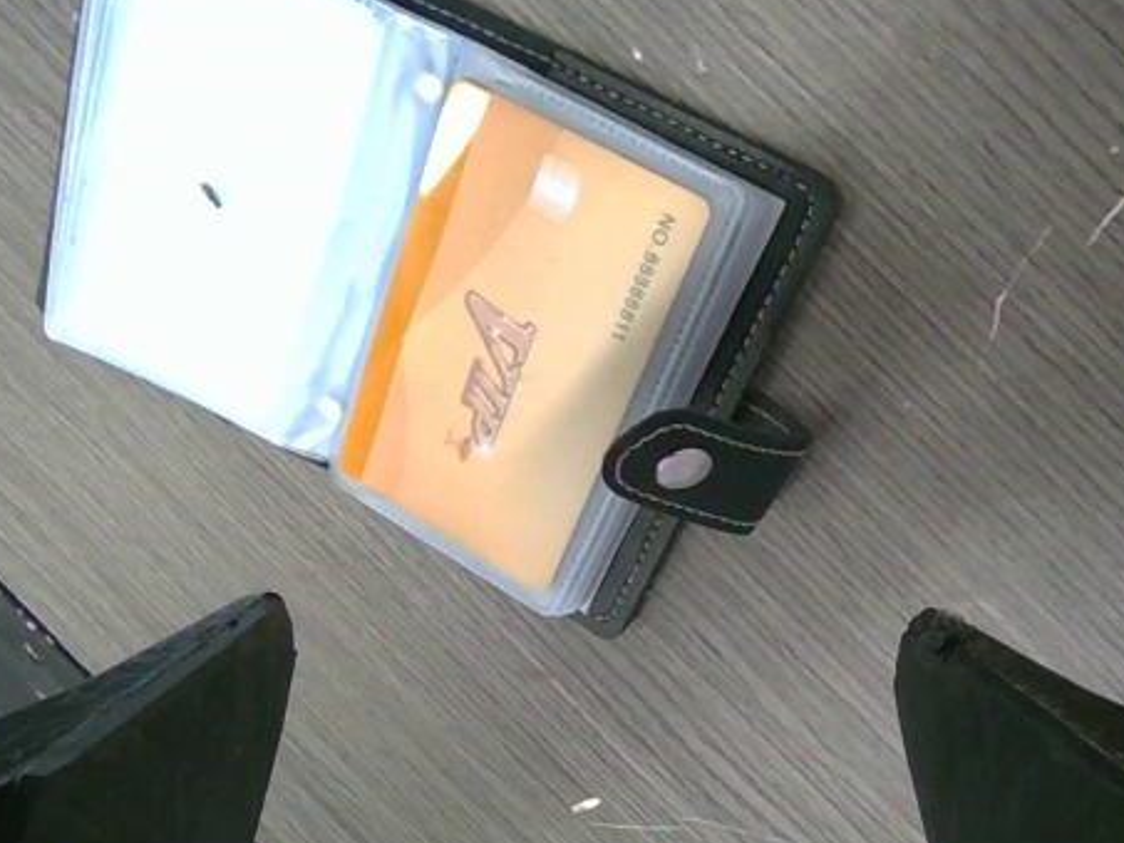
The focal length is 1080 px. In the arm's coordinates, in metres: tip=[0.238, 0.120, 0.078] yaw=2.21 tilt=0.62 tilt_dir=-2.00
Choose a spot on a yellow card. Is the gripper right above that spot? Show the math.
Yellow card: at (554, 234)
Spot straight below the gripper: (668, 528)
Offset right in the picture: about -0.027 m
Offset up in the picture: about 0.047 m
Picture right, in the arm's axes = (cos(yaw), sin(yaw)) = (cos(2.21), sin(2.21)) = (-0.597, 0.803)
Picture up, in the arm's axes = (-sin(yaw), cos(yaw)) = (-0.803, -0.597)
Move = offset right * picture right + offset up * picture up = -0.027 * (-0.597, 0.803) + 0.047 * (-0.803, -0.597) = (-0.022, -0.050) m
Goal = tip + move = (0.238, 0.120) + (-0.022, -0.050) = (0.216, 0.070) m
Distance to move = sqrt((-0.022)^2 + (-0.050)^2) = 0.055 m
Lined up (within 0.02 m)? 0.055 >= 0.02, so no
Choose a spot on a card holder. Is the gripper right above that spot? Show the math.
Card holder: at (291, 321)
Spot straight below the gripper: (668, 528)
Offset right in the picture: about -0.088 m
Offset up in the picture: about 0.028 m
Picture right, in the arm's axes = (cos(yaw), sin(yaw)) = (cos(2.21), sin(2.21)) = (-0.597, 0.803)
Picture up, in the arm's axes = (-sin(yaw), cos(yaw)) = (-0.803, -0.597)
Move = offset right * picture right + offset up * picture up = -0.088 * (-0.597, 0.803) + 0.028 * (-0.803, -0.597) = (0.030, -0.087) m
Goal = tip + move = (0.238, 0.120) + (0.030, -0.087) = (0.268, 0.033) m
Distance to move = sqrt(0.030^2 + (-0.087)^2) = 0.092 m
Lined up (within 0.02 m)? 0.092 >= 0.02, so no
